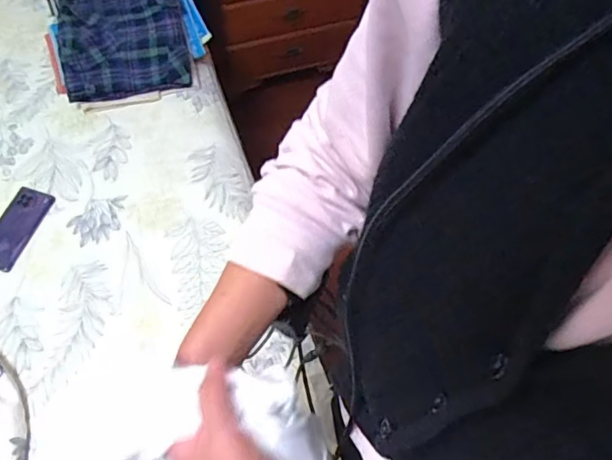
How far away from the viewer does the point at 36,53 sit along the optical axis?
124.8cm

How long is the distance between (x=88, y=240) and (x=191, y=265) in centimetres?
21.5

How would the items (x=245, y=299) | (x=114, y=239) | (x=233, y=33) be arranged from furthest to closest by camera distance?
(x=233, y=33) → (x=114, y=239) → (x=245, y=299)

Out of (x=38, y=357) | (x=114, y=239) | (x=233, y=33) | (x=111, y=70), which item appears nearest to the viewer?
(x=38, y=357)

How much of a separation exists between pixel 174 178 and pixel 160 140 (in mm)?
103

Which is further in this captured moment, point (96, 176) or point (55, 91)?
point (55, 91)

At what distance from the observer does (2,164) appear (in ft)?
3.461

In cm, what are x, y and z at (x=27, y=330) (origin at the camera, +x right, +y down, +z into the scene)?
(-48.6, 17.5, 86.7)

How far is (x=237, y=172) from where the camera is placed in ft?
3.492

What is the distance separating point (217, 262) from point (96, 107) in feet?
1.616

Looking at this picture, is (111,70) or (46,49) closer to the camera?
(111,70)

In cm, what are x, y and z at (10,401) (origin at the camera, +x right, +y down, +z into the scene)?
(-46.1, 26.7, 77.3)

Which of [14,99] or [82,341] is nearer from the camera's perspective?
[82,341]

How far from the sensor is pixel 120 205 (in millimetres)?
1008

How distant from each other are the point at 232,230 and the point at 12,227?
0.426 meters

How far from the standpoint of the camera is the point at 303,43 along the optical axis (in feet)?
6.066

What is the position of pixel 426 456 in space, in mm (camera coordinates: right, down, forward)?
(71, 136, 319)

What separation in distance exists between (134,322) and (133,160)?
1.208ft

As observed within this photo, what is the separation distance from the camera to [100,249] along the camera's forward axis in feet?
3.137

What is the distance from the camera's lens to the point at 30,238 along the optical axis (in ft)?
3.102

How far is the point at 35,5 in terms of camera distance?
135.3cm

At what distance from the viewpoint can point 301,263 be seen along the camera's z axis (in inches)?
15.92

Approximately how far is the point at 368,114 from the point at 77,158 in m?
0.911
